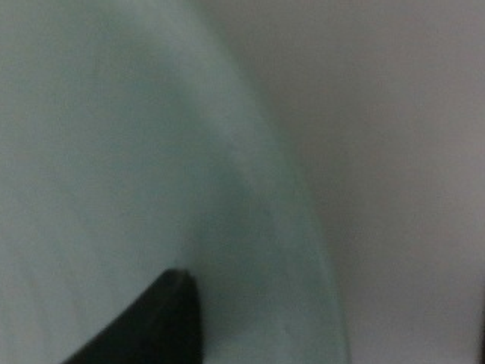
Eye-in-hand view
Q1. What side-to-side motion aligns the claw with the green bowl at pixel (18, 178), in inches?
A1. 2.1 inches left.

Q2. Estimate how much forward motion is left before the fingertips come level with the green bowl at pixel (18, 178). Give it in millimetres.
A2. 6 millimetres.

